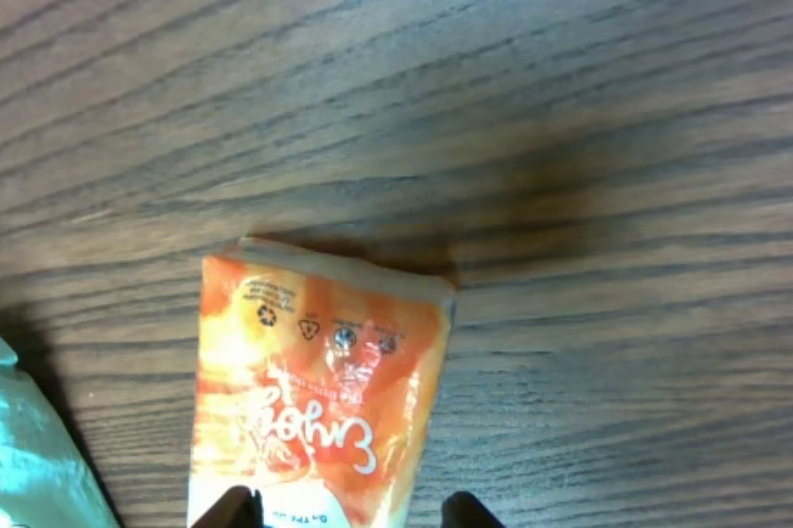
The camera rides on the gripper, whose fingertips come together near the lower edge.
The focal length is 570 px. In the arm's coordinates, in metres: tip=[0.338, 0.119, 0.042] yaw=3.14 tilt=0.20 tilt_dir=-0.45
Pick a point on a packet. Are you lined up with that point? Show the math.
Packet: pixel (324, 326)
Spot straight below the gripper: (376, 445)
Error right in the image ≈ -0.011 m
Error up in the image ≈ 0.025 m
Image right, in the arm's axes = (cos(yaw), sin(yaw)) = (cos(3.14), sin(3.14)) = (-1.000, 0.002)
Image up, in the arm's axes = (-sin(yaw), cos(yaw)) = (-0.002, -1.000)
Move = error right · image right + error up · image up = -0.011 · (-1.000, 0.002) + 0.025 · (-0.002, -1.000) = (0.011, -0.025) m
Target = tip + move = (0.338, 0.119) + (0.011, -0.025) = (0.349, 0.094) m
Distance to move = √(0.011² + (-0.025)²) = 0.027 m
Lined up (within 0.02 m)? 0.027 ≥ 0.02, so no
